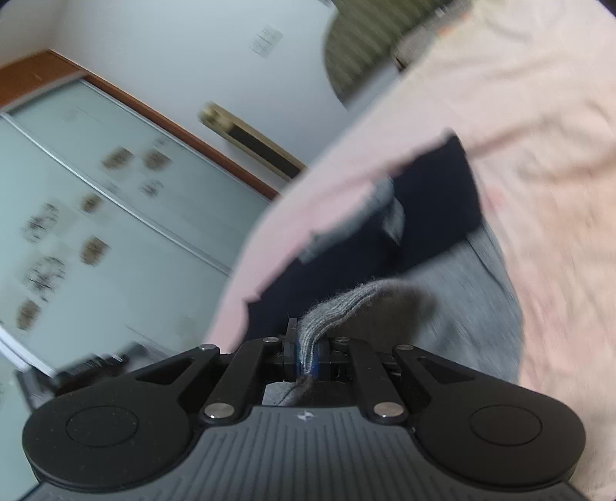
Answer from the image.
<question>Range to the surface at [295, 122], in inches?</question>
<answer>It's 59.2 inches away.</answer>
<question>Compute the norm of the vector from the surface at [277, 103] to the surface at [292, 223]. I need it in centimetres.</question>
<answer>roughly 111.3 centimetres</answer>
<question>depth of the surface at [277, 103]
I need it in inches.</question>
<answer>I'd say 56.6 inches.</answer>
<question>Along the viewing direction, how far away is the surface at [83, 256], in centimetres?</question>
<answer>It's 85.6 centimetres away.</answer>
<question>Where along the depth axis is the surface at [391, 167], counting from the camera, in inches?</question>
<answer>That's 15.5 inches.</answer>
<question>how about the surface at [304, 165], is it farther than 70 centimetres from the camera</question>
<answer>yes</answer>
